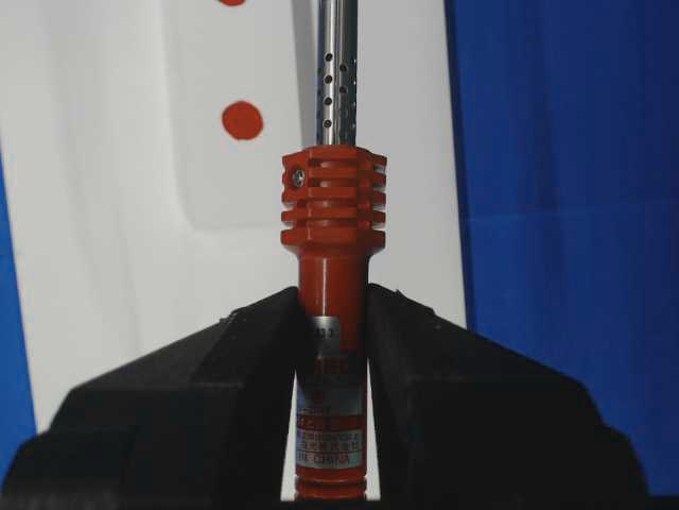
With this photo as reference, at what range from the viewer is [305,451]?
0.495ft

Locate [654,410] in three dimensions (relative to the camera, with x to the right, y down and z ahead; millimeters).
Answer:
(189, 86, 408)

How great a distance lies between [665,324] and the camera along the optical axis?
405mm

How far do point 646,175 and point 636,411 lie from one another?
138mm

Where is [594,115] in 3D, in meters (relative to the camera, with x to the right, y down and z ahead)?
(0.144, -0.083, 0.383)

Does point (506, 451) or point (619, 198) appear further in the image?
point (619, 198)

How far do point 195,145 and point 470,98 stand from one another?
0.147 meters

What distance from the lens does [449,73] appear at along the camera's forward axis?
1.197 ft

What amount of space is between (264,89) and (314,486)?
234 millimetres

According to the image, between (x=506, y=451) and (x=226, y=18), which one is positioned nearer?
(x=506, y=451)

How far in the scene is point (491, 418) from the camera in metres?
0.077

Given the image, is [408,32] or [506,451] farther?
[408,32]

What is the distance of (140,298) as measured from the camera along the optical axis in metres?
0.340

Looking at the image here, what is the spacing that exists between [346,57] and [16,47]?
0.230 metres

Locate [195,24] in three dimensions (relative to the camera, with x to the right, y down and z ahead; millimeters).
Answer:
(-67, -115, 331)

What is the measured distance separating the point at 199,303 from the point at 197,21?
0.137 meters

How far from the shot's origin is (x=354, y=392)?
0.151m

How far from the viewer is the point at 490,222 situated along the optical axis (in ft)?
1.233

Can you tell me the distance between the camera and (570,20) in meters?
0.375

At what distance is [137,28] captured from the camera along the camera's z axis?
0.329 metres

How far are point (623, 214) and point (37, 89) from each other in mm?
316
